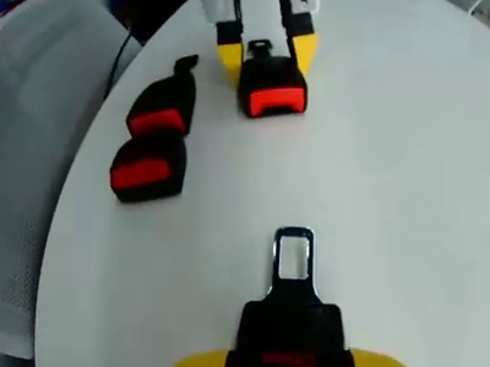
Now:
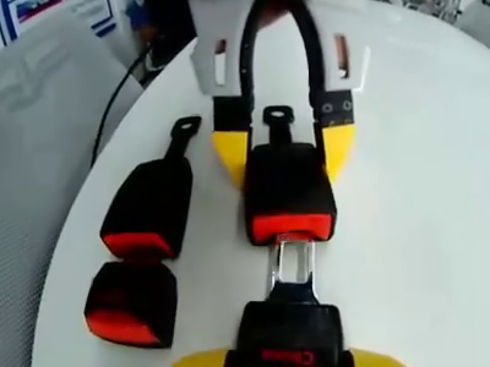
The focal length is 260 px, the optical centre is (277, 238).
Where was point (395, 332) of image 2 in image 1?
[367, 172]
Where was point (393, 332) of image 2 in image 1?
[366, 172]
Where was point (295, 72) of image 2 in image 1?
[275, 21]
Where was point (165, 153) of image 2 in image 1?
[174, 74]
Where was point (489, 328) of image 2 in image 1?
[455, 184]
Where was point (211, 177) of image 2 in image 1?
[211, 86]
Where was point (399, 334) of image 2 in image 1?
[371, 174]
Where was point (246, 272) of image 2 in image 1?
[243, 137]
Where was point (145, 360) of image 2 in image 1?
[158, 210]
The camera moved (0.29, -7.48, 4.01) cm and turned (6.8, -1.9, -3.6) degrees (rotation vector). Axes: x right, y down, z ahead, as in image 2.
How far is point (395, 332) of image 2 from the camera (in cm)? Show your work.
In image 1: (367, 172)
Lens distortion: too large to triangulate
Depth ~ 13.1 cm
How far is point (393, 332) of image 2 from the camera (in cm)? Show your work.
In image 1: (366, 172)
Lens distortion: too large to triangulate
Depth ~ 13.1 cm
